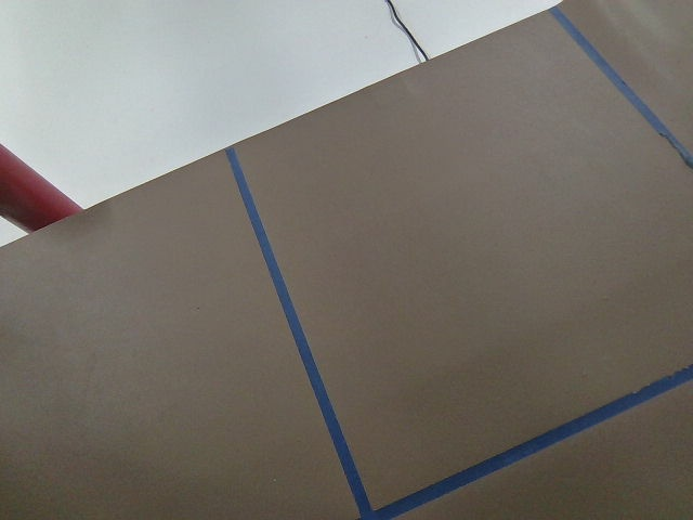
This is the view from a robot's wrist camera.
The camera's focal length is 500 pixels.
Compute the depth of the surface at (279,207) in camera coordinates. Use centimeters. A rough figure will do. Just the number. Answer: 52
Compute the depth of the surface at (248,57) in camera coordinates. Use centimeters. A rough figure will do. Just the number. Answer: 76
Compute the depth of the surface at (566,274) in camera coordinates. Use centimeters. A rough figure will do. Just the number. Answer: 45
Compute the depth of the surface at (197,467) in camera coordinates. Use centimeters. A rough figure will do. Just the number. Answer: 43
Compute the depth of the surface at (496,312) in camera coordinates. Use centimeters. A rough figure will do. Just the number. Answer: 44
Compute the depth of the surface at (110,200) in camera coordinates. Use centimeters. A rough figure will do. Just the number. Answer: 56
